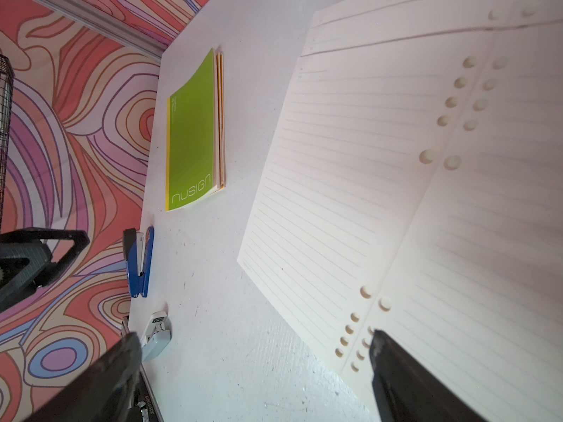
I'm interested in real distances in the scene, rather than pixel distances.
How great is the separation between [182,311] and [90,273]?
0.412 meters

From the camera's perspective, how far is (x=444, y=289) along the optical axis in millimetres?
142

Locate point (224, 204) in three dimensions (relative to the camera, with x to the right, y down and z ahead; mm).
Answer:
(-80, -9, 317)

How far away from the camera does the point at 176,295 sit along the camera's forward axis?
40.1 cm

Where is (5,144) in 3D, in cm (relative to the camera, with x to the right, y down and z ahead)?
(-55.3, -12.5, 41.7)

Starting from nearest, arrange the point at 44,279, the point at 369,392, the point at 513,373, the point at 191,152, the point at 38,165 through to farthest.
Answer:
1. the point at 513,373
2. the point at 369,392
3. the point at 44,279
4. the point at 191,152
5. the point at 38,165

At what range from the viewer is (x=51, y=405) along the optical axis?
0.183ft

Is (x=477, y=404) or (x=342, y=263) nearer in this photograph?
(x=477, y=404)

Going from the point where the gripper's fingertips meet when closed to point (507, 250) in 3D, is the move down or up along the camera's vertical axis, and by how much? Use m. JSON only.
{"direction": "up", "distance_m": 0.033}

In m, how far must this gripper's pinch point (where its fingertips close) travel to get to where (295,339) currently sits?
0.131

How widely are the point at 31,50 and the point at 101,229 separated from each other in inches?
16.09

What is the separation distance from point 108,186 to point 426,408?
743 mm

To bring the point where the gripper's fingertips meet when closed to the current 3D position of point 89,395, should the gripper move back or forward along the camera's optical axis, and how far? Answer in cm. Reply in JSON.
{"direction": "back", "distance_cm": 3.4}

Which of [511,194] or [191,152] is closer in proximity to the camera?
[511,194]

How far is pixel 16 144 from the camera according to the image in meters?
0.469

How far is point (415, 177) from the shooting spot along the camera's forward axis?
0.156m

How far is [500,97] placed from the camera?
133 mm

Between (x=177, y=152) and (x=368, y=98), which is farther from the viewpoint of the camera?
(x=177, y=152)

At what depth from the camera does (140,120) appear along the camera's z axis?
637mm

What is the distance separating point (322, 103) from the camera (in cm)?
21.3

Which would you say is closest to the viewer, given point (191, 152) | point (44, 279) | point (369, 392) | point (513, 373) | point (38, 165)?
point (513, 373)

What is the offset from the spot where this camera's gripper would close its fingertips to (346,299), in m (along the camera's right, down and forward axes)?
(0.056, 0.010, 0.087)

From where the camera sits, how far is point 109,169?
0.596m

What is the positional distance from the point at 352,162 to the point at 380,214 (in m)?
0.043

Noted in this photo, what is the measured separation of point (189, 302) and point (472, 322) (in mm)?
348

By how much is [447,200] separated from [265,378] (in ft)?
0.701

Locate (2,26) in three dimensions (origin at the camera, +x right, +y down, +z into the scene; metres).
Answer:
(-0.590, -0.366, 0.441)
